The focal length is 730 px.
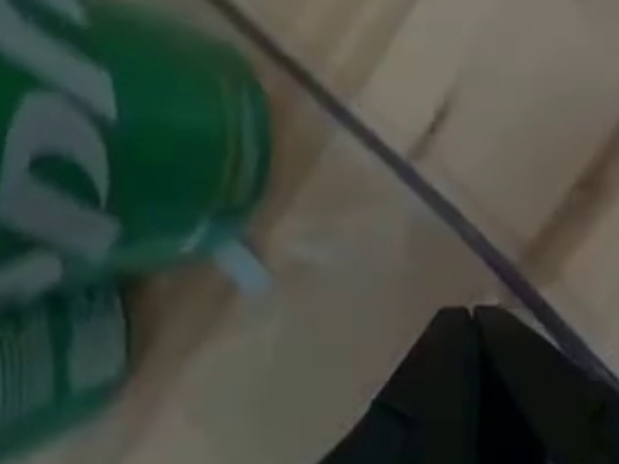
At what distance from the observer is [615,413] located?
6.8cm

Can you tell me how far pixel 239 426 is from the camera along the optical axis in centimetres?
21.2

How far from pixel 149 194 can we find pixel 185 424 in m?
0.090

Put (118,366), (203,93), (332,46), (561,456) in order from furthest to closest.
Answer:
(118,366), (332,46), (203,93), (561,456)

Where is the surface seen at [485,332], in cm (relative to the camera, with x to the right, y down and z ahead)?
(2.2, 1.3, 9.1)

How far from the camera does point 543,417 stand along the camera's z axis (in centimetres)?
6.9

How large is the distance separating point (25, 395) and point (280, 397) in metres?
0.065

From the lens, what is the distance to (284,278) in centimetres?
20.4

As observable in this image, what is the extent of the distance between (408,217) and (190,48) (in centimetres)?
6.8

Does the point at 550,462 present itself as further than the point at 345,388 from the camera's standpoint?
No

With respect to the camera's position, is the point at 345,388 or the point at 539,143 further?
the point at 345,388

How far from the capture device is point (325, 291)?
0.656ft

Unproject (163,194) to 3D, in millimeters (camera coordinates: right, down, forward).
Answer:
(-30, -8, 159)

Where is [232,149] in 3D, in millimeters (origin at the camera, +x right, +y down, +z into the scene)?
(-18, -20, 180)

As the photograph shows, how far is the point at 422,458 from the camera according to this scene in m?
0.062

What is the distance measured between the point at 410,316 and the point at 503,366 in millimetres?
111

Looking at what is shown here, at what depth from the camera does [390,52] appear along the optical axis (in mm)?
189

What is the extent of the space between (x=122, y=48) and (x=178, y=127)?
2.0cm

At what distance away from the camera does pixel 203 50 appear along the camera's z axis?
0.591 feet

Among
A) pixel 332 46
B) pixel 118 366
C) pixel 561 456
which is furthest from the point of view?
pixel 118 366

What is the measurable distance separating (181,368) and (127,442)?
30mm

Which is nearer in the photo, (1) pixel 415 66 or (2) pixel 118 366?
(1) pixel 415 66

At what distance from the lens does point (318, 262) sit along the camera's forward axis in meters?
0.200
